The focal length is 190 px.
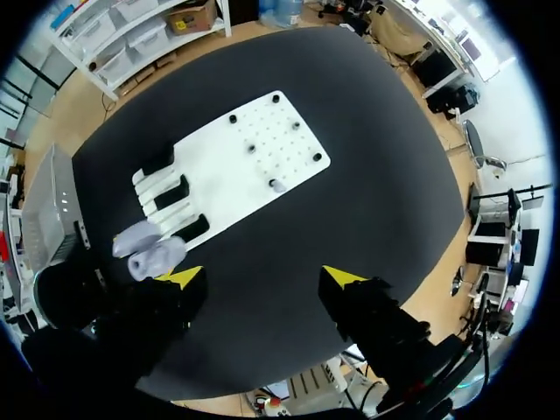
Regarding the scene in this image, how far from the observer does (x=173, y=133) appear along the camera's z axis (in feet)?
0.880

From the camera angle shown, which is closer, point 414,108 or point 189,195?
point 189,195

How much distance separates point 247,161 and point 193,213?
0.359 feet

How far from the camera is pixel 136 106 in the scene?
0.874 feet

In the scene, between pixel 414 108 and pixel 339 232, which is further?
pixel 414 108

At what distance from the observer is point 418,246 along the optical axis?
11.30 inches

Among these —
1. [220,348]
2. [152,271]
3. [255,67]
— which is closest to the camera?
[152,271]

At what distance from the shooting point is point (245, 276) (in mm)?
260

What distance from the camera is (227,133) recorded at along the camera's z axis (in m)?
0.268

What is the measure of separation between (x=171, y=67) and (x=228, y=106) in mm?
1436

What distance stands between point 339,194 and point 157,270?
0.265m

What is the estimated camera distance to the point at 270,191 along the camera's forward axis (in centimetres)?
26.6

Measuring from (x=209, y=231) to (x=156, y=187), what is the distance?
11.3 centimetres

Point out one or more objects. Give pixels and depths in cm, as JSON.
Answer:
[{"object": "case", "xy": [150, 254], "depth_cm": 11.3}, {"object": "small pale earbud", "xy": [276, 185], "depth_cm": 23.7}]

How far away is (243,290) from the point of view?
258 millimetres

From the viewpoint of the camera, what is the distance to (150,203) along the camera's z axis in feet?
0.821

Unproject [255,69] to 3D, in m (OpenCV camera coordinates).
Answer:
(-0.026, -0.259, 0.287)

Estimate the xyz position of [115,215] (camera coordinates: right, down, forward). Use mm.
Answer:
(-278, 21, 250)
